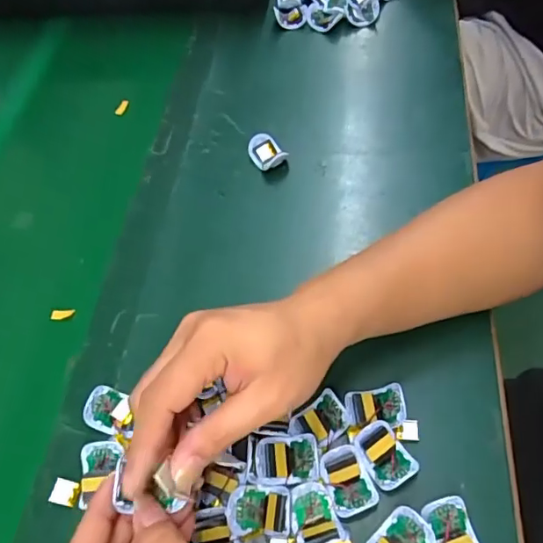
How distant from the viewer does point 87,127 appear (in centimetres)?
77.8

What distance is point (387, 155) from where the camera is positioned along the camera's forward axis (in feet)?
1.657

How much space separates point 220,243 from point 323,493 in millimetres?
245

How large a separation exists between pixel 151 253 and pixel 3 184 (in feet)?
1.421

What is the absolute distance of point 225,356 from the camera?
27.6cm

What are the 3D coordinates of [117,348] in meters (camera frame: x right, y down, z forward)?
(-0.128, 0.064, 0.431)

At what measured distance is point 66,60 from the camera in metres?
0.733

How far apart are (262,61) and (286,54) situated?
0.114 ft

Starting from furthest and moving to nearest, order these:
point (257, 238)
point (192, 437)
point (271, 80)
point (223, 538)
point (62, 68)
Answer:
point (62, 68) > point (271, 80) > point (257, 238) > point (223, 538) > point (192, 437)

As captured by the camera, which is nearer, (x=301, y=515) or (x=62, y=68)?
(x=301, y=515)

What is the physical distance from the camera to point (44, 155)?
790 mm

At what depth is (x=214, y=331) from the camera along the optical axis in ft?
0.917

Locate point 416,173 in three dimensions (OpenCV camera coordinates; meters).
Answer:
(0.142, -0.096, 0.493)

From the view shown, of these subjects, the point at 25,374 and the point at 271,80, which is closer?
the point at 271,80

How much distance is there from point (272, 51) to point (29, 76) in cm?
38.3

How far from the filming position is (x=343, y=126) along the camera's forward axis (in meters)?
0.544

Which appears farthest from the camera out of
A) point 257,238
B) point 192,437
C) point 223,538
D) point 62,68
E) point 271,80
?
point 62,68

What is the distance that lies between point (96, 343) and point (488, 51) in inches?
27.09

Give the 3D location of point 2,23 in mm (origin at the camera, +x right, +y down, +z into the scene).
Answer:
(-394, -364, 759)

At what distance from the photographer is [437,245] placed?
1.151 feet

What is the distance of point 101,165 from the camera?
2.663 ft

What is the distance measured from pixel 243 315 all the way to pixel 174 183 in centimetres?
26.1
